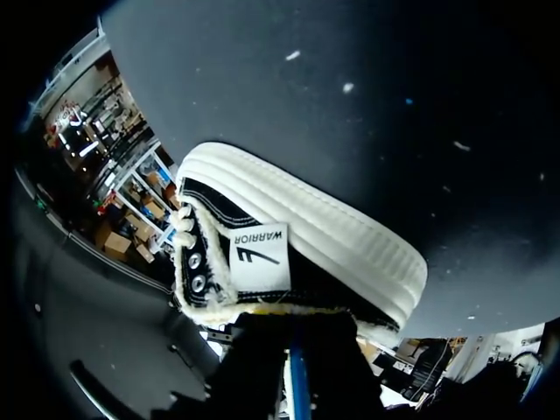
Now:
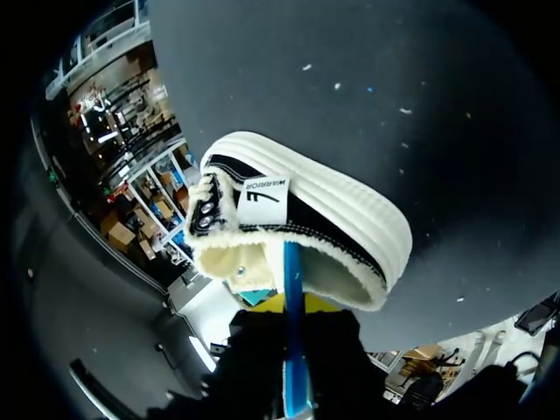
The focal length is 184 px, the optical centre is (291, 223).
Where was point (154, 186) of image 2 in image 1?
[142, 189]
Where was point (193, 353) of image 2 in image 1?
[206, 348]
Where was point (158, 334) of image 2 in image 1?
[170, 335]
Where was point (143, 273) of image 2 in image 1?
[144, 277]
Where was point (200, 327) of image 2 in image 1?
hidden
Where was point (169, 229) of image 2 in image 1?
[163, 229]
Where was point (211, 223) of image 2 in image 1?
[205, 289]
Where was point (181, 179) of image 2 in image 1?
[168, 176]
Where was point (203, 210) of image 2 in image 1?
[191, 264]
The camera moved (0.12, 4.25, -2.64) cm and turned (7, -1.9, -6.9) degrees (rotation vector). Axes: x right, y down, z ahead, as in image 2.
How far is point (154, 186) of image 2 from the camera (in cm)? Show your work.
Match in image 1: (142, 189)
Lens distortion: too large to triangulate
Depth: about 203.5 cm
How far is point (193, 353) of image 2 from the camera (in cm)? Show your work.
Match in image 1: (206, 348)
Lens distortion: too large to triangulate
Depth: about 266.1 cm
